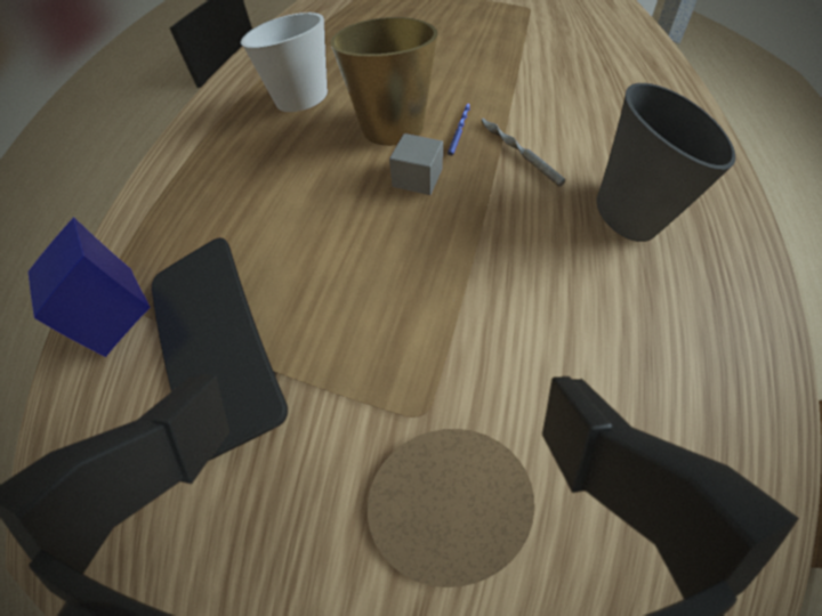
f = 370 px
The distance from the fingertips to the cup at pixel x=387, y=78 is twenty-two centimetres.
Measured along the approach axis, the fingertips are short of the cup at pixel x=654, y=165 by nine centimetres.
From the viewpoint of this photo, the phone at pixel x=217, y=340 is twenty-two centimetres away.
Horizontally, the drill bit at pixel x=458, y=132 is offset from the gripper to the right.
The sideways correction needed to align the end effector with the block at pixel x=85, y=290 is twenty-one centimetres to the left.
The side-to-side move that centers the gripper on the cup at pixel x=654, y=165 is sixteen centimetres to the right.
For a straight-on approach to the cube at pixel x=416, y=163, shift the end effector one centimetre to the right and nine centimetres up.
